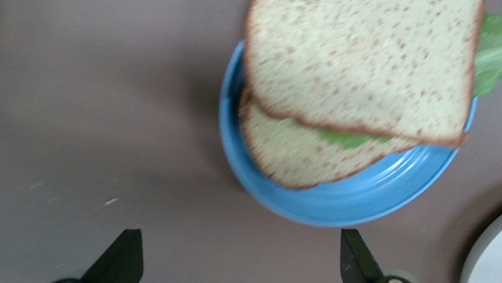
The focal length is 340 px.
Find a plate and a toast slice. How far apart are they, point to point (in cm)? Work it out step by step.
Plate: at (366, 196), depth ≈ 28.9 cm
Toast slice: at (361, 35), depth ≈ 21.4 cm
Difference in the image plane ≈ 12.5 cm
Depth difference = 28.9 - 21.4 = 7.5 cm
Total distance = sqrt(difference in the image plane^2 + depth difference^2) = sqrt(12.5^2 + 7.5^2) = 14.6 cm
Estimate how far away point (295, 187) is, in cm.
26.8
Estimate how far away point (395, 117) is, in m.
0.235
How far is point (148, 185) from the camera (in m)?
0.268
